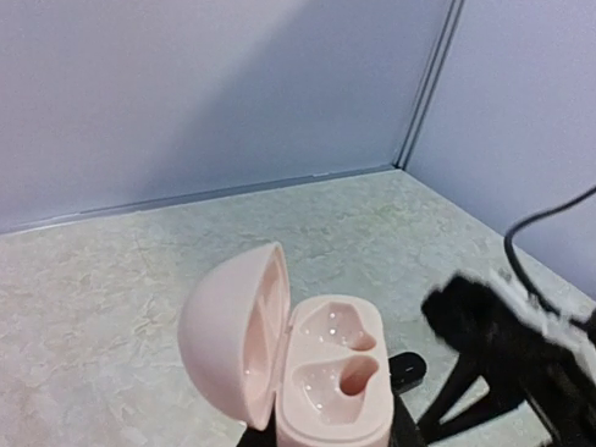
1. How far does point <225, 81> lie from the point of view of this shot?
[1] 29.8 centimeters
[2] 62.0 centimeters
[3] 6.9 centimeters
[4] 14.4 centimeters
2
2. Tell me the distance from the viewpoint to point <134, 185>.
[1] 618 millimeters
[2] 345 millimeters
1
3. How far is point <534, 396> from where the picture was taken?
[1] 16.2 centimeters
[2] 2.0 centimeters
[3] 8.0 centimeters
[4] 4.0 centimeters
1
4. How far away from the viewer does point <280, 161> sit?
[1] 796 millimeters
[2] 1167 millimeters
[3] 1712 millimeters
1
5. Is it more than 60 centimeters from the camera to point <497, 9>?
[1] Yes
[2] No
1
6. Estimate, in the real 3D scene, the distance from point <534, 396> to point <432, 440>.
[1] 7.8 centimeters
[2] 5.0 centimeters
1
